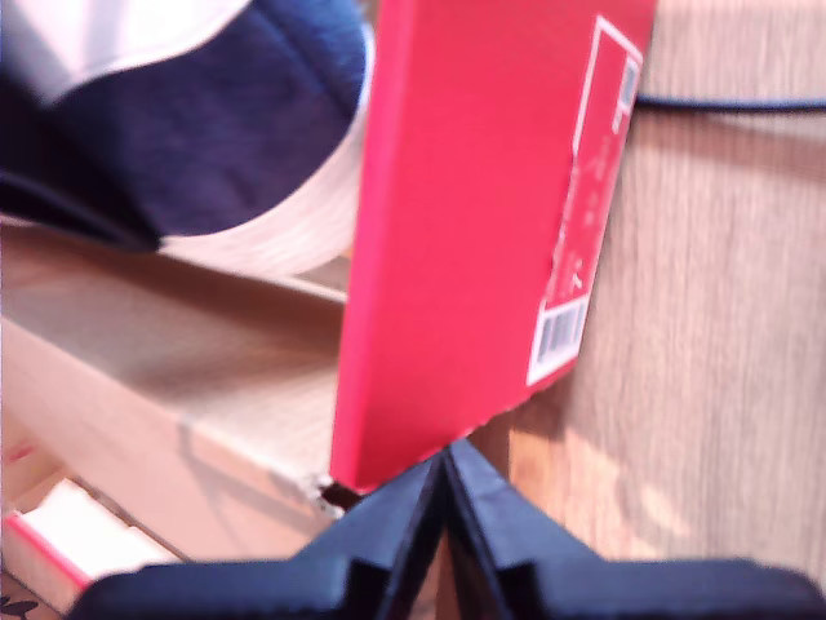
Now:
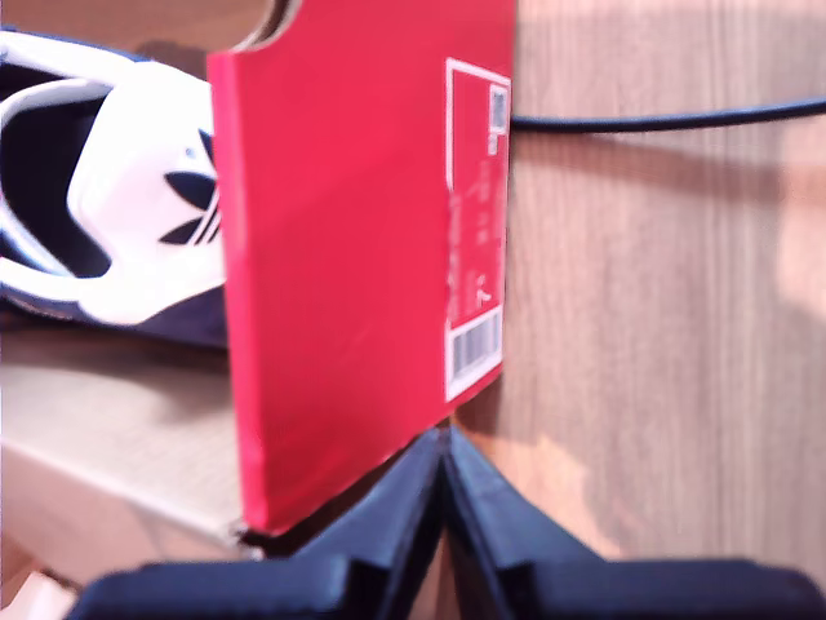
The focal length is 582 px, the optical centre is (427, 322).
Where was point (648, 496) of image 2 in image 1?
[745, 480]
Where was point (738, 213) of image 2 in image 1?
out of view
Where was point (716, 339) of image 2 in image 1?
out of view
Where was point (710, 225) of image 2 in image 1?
out of view
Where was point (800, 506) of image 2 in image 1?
out of view
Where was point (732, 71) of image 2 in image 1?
out of view
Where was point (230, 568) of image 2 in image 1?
on the gripper
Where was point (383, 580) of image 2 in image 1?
on the gripper
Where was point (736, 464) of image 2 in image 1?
out of view
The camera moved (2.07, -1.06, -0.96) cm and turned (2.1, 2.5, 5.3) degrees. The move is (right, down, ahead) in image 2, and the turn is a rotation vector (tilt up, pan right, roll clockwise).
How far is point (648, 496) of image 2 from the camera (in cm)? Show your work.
Same point in image 1: (745, 480)
Lens distortion: small
With the camera's turn undone = (745, 480) rotated by (-2.1, -2.5, -5.3) degrees = (730, 471)
Shift in x = 730 - 648 = 82 px
Pixels from centre = 730 - 427 = 303 px
Depth = (focal length · move right - pixels from centre · move ahead) / shift = (582 · 2.07 - 303 · (-0.96)) / 82 = (1204.74 - (-290.88)) / 82 = 1495.62 / 82 = 18.2 cm
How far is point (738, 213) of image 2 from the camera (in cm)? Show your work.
Same point in image 1: out of view, so can't triangulate
Depth by eye ≈ 16.0 cm
